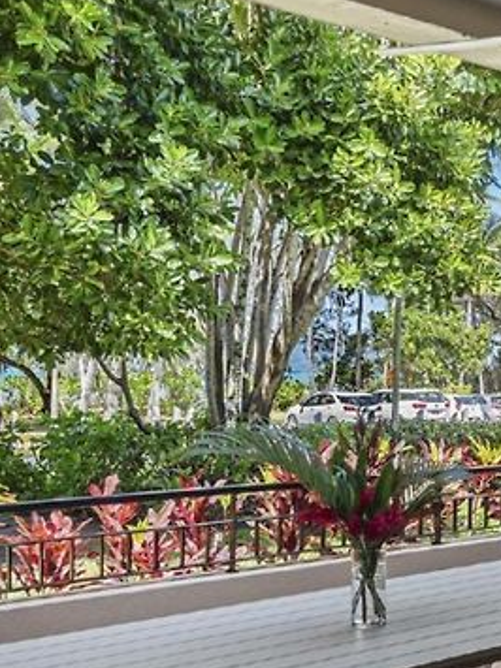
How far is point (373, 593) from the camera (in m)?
2.779
